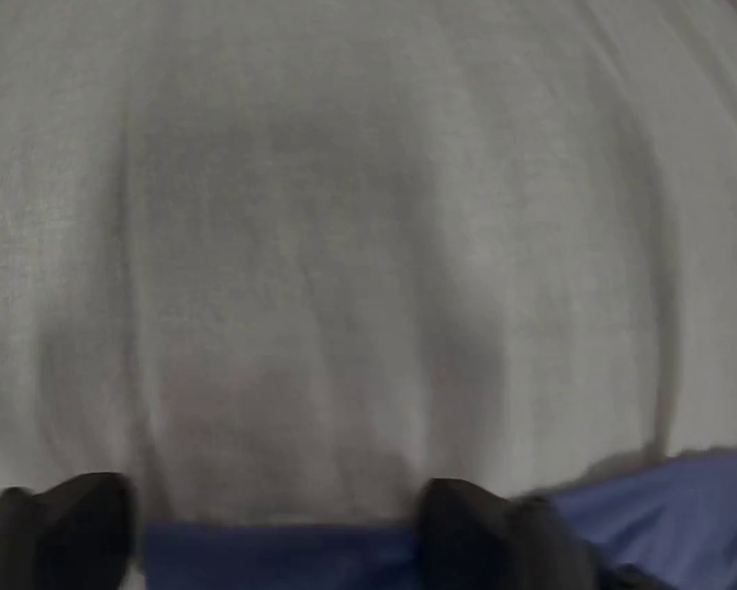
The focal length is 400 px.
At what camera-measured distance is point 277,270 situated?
113 millimetres

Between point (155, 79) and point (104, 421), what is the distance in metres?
0.124

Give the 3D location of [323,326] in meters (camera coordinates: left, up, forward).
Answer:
(0.013, -0.009, 0.113)

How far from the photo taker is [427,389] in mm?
115

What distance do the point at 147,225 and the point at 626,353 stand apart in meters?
0.176

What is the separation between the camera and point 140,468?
9.2cm

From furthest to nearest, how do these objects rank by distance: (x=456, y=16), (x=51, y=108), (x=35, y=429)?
1. (x=456, y=16)
2. (x=51, y=108)
3. (x=35, y=429)

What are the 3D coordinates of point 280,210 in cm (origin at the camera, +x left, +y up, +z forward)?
(2.6, 2.6, 11.7)

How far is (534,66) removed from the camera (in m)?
0.159

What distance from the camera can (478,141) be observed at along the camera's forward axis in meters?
0.139

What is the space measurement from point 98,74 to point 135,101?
2.8 centimetres

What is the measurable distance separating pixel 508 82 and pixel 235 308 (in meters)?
0.145

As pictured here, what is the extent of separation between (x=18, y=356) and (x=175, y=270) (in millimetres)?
61

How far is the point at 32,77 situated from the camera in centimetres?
11.1

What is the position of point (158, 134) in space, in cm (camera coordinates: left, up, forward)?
(6.9, 5.7, 11.5)

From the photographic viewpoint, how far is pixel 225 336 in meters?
0.106

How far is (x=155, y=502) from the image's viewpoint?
9.2 centimetres

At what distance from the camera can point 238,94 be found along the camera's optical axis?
0.409 feet

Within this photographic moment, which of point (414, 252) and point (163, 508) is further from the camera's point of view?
point (414, 252)

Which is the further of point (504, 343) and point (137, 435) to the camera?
point (504, 343)

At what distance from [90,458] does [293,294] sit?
7.9 cm

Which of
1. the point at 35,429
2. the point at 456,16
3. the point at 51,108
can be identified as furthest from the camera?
the point at 456,16
